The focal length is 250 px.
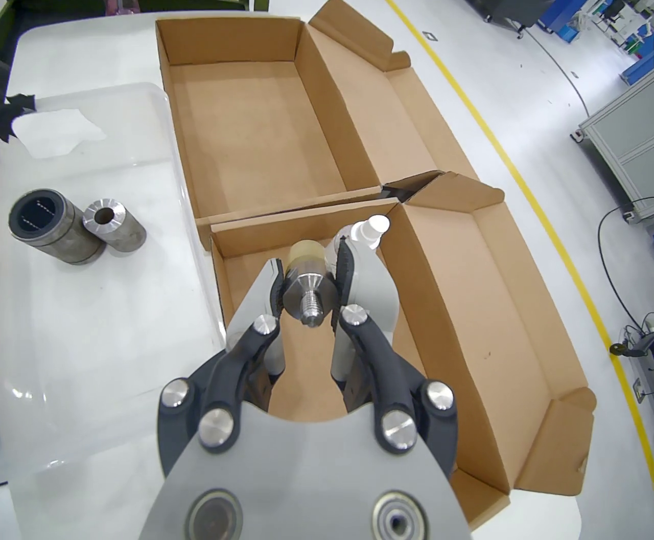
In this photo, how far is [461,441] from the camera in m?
0.26

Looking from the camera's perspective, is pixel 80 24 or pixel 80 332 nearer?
pixel 80 332

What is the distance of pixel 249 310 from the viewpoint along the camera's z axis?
9.7 centimetres

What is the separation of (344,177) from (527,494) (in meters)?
0.50

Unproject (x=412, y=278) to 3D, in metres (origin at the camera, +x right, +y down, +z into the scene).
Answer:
(0.112, 0.022, 0.298)

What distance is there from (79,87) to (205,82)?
17.8 cm

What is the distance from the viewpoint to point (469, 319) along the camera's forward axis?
27.8cm

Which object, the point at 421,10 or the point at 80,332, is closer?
the point at 80,332

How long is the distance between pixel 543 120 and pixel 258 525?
2.92 meters

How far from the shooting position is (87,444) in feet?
0.68

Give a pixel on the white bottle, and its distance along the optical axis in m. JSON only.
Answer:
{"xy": [365, 229], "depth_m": 0.192}

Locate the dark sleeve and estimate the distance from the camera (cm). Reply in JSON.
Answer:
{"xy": [52, 225], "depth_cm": 19.8}

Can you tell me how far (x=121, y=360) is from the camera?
0.782 feet

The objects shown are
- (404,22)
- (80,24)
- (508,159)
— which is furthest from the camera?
(404,22)

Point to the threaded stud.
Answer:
[305,299]

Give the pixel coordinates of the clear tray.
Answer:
(103, 316)

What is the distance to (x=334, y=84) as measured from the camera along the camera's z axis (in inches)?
13.07

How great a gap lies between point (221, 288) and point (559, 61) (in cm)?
466.5

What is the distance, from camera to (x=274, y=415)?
0.813 ft

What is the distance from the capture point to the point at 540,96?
2.06 m

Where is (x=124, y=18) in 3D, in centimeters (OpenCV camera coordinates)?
(-34.0, -41.9, 37.6)
